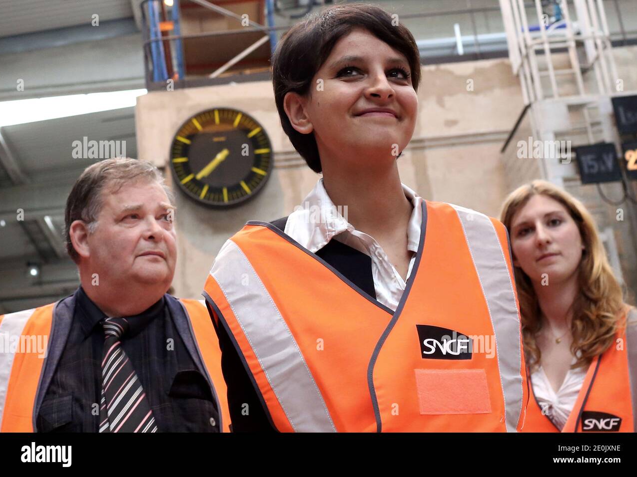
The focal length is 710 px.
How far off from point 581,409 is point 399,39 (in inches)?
29.6

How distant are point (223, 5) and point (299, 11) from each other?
3.63 ft

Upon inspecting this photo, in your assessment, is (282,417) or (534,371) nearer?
(282,417)

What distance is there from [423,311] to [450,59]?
173 inches

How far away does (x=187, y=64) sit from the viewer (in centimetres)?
523

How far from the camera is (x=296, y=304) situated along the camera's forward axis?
872 millimetres

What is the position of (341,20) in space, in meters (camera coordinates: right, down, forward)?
(0.03, -0.30, 0.98)

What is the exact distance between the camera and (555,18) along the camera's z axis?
5.00m

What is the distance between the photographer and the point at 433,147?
15.4ft

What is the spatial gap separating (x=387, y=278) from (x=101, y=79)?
550cm

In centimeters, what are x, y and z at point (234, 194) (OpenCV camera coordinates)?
(-54, -28, 458)

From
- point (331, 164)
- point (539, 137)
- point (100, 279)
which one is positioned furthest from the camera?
point (539, 137)

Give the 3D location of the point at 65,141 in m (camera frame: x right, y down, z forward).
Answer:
(-1.98, -0.76, 5.56)

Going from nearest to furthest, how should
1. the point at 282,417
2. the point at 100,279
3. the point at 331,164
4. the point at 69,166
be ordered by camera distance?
the point at 282,417 < the point at 331,164 < the point at 100,279 < the point at 69,166

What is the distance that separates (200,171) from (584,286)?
3.37 metres

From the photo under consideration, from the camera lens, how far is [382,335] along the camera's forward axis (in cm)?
83

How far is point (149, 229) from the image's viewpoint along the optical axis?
4.37 ft

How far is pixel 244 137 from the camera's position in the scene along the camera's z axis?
15.3 ft

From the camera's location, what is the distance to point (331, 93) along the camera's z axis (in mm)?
941

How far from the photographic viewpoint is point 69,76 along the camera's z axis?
18.3 ft

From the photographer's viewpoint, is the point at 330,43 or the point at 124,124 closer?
the point at 330,43

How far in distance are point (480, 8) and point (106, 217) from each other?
4812 millimetres

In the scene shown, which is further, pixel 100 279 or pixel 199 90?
pixel 199 90
